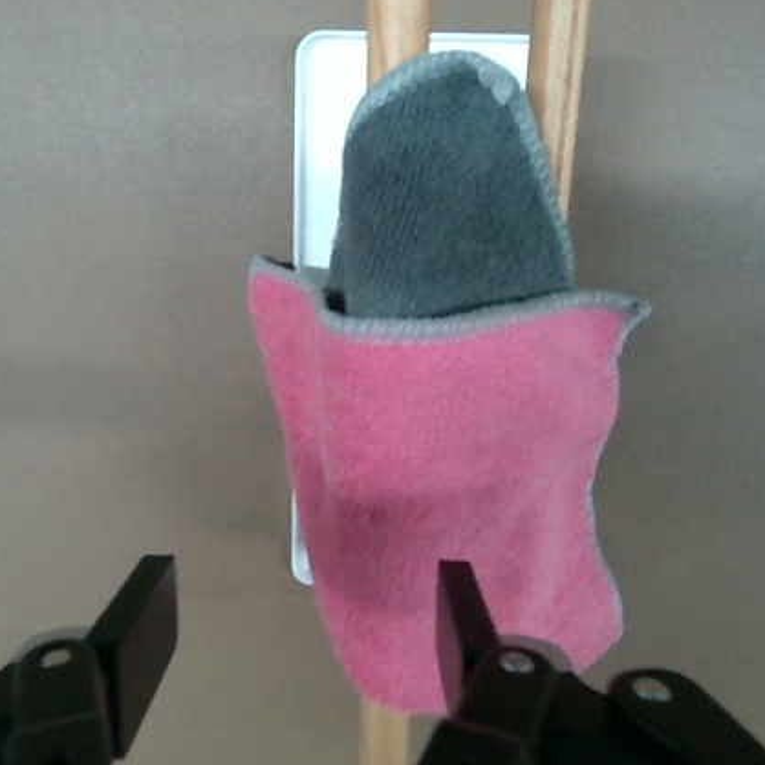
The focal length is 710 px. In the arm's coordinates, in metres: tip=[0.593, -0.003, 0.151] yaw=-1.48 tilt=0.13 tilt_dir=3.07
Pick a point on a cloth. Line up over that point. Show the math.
Cloth: pixel (463, 451)
Spot straight below the gripper: (315, 544)
Error right in the image: about 0.039 m
Error up in the image: about 0.032 m
Image right, in the arm's axes = (cos(yaw), sin(yaw)) = (cos(-1.48), sin(-1.48)) = (0.091, -0.996)
Image up, in the arm's axes = (-sin(yaw), cos(yaw)) = (0.996, 0.091)
Move = error right * image right + error up * image up = 0.039 * (0.091, -0.996) + 0.032 * (0.996, 0.091) = (0.035, -0.036) m
New position = tip + move = (0.593, -0.003) + (0.035, -0.036) = (0.628, -0.039) m
Length of the move = sqrt(0.035^2 + (-0.036)^2) = 0.050 m
Lined up already (within 0.02 m)? 0.050 >= 0.02, so no
